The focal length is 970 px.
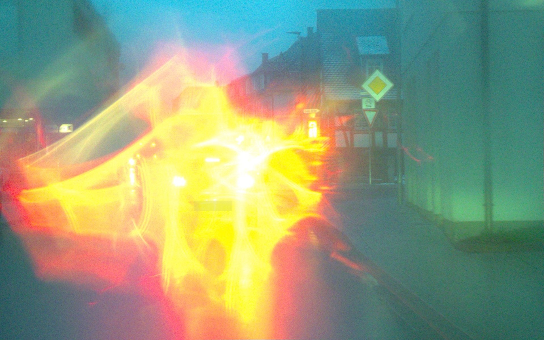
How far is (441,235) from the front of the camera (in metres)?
15.1

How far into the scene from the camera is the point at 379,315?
24150mm

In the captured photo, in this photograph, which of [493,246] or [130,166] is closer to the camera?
[493,246]

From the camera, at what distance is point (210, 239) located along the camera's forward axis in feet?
57.8

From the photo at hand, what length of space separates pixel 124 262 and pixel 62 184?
108ft

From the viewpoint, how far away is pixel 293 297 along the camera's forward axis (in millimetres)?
9584

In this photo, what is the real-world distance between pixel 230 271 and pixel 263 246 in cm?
76

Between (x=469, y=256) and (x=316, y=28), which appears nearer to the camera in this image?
(x=469, y=256)

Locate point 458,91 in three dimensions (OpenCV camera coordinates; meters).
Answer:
(2.70, -1.07, 13.91)

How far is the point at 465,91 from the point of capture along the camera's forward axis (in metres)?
13.9

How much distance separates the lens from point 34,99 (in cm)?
5383

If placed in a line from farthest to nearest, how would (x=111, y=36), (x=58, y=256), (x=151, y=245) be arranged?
(x=111, y=36) > (x=58, y=256) > (x=151, y=245)

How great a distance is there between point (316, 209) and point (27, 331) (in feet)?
54.4

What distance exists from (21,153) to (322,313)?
152ft

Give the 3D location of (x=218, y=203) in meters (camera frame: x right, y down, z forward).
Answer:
(-0.95, 0.67, 17.60)

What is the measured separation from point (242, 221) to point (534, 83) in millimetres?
6109

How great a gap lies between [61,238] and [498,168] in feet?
142

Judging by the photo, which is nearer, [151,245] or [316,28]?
[151,245]

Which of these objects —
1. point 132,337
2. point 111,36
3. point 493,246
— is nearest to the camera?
point 132,337

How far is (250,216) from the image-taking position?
17.7 m

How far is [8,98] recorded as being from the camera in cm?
5368

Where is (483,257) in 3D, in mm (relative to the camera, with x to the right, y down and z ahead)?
(2941, 1241, 13398)

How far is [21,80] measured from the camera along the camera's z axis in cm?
5378
